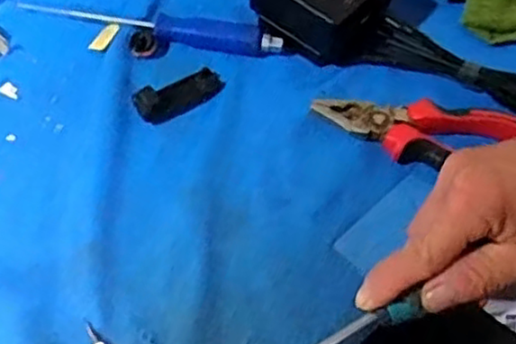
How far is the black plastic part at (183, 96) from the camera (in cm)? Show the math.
Edges: (135, 110), (223, 81)
Physical span ≈ 6.2 cm
Span in the image = √((223 - 135)² + (110 - 81)²) = 93 px
Focal length ≈ 690 px
Distance = focal length · physical span / span in the image = 690 · 6.2 / 93 = 46.0 cm
